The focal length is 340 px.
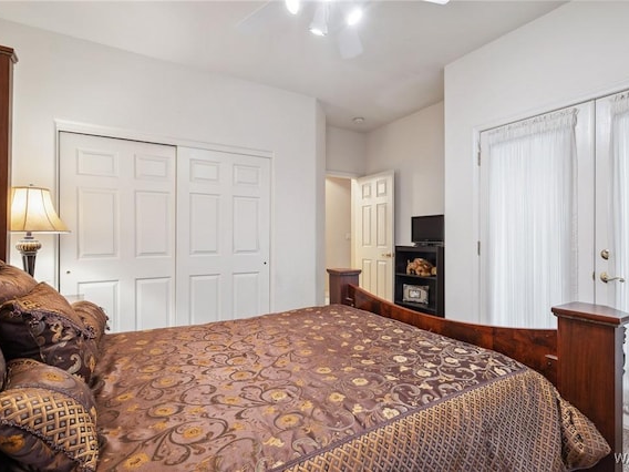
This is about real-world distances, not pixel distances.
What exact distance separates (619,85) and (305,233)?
2.97 meters

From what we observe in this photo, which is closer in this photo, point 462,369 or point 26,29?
point 462,369

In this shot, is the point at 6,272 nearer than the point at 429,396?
No

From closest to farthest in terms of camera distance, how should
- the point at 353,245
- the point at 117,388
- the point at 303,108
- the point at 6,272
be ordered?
1. the point at 117,388
2. the point at 6,272
3. the point at 303,108
4. the point at 353,245

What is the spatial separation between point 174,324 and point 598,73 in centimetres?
395

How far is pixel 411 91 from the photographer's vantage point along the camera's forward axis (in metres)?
3.85

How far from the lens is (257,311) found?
148 inches

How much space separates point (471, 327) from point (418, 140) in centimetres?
342

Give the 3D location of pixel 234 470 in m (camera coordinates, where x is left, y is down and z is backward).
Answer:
(0.17, 0.49, -0.71)

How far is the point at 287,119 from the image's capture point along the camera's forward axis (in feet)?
12.9

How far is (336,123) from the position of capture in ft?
16.3

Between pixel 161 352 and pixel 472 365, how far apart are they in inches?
49.2

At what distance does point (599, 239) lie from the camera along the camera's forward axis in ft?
7.22

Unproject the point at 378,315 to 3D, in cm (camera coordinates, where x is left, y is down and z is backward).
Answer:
(-40, 50, -211)

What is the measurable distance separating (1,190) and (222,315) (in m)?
2.25

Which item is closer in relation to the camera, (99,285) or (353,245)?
(99,285)

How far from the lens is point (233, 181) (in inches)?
143

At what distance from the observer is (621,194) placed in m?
2.11

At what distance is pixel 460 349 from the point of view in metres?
1.39

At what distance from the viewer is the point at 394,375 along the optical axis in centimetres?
115

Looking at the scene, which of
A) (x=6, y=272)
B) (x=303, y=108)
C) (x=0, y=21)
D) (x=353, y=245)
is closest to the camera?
(x=6, y=272)

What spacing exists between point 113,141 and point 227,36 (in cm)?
138

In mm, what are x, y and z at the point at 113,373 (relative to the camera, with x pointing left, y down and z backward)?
(709, 487, -1206)
